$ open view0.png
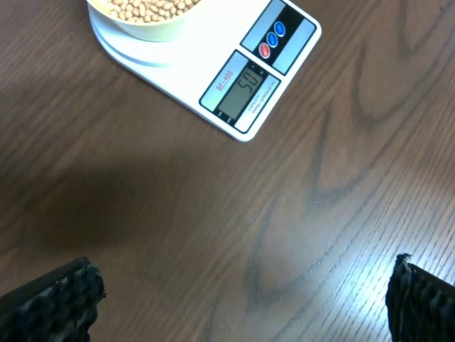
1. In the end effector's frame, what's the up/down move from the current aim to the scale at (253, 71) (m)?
up 0.027
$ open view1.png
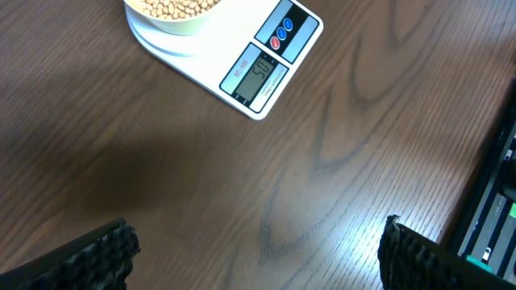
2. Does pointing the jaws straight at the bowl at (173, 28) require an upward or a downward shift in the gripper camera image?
up
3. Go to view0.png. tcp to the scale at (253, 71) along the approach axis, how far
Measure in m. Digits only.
0.246
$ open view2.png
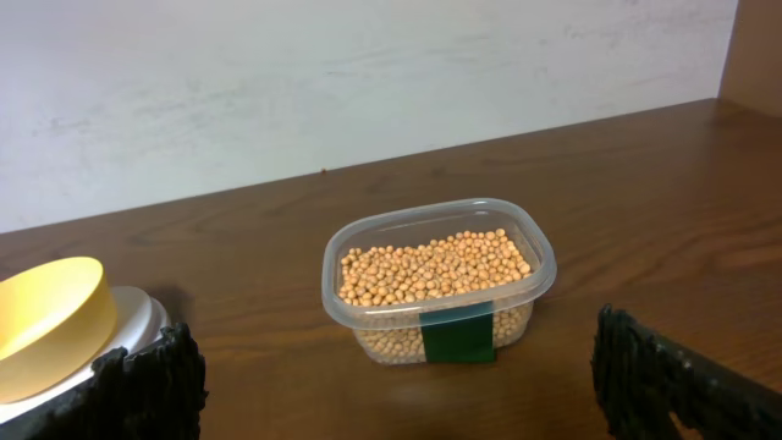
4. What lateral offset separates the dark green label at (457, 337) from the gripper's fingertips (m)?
right 0.046
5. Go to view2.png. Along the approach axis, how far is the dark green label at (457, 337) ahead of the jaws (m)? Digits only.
0.134
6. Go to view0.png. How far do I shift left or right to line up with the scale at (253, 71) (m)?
right 0.007
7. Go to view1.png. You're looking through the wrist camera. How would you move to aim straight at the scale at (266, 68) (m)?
right 0.008, up 0.018
